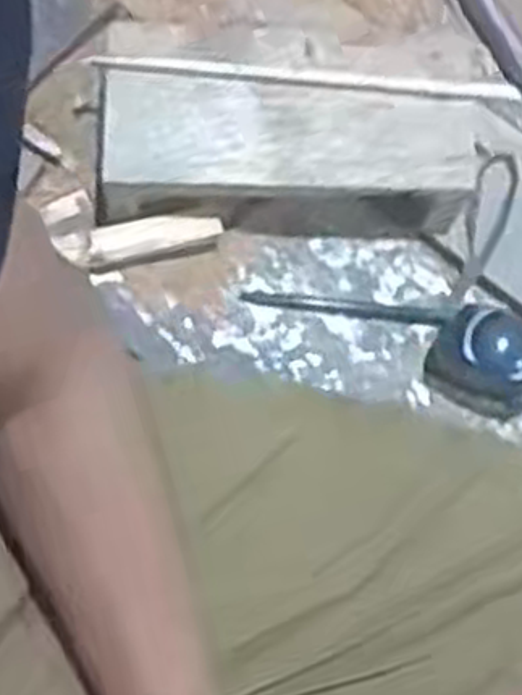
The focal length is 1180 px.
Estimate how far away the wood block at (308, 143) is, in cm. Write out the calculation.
Edges: (97, 146), (475, 172)
Real size ≈ 23.9 cm
Apparent size = √((475 - 97)² + (172 - 146)²) = 379 px
Depth = focal length · real size / apparent size = 1180 · 23.9 / 379 = 74.4 cm
